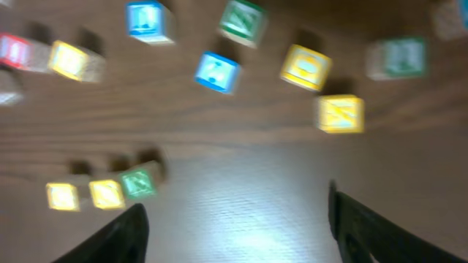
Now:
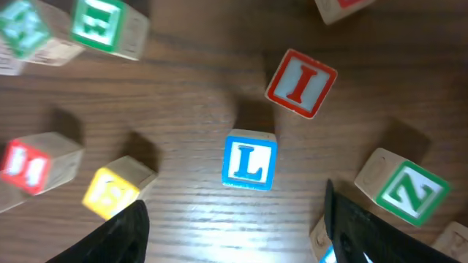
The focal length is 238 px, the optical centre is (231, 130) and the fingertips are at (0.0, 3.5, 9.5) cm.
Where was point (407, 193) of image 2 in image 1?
[240, 18]
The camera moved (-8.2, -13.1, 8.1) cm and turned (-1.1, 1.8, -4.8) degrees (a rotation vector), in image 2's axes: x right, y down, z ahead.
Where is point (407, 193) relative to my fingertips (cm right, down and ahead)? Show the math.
Same point in image 1: (240, 18)
Lens distortion: small
With the camera's turn undone = (240, 18) rotated by (1.1, -1.8, 4.8) degrees = (242, 13)
Shift in y = 13 - 193 = -180 px
Pixels from centre = 13 - 130 = -117 px
Depth = (focal length × move down - pixels from centre × move ahead) / shift = (238 × (-13.1) - (-117) × 8.1) / (-180) = (-3117.8 - (-947.7)) / (-180) = -2170.1 / (-180) = 12.1 cm
Right of the camera ≈ 9.1 cm
Down from the camera ≈ 3.3 cm
Offset = (right, down, depth) - fingertips = (9.1, 3.3, 12.1) - (0.0, 3.5, 9.5) = (9.1, -0.2, 2.6) cm
Between the fingers? no
